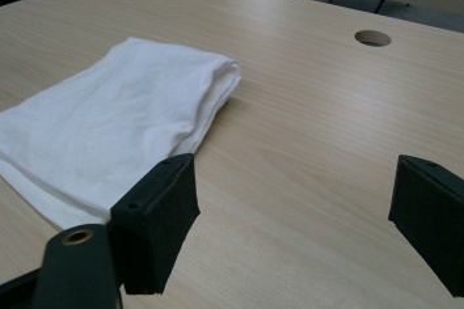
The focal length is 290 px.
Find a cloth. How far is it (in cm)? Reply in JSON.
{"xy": [101, 119], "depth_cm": 22.9}
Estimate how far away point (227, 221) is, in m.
0.20
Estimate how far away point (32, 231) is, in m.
0.20
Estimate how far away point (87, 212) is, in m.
0.20
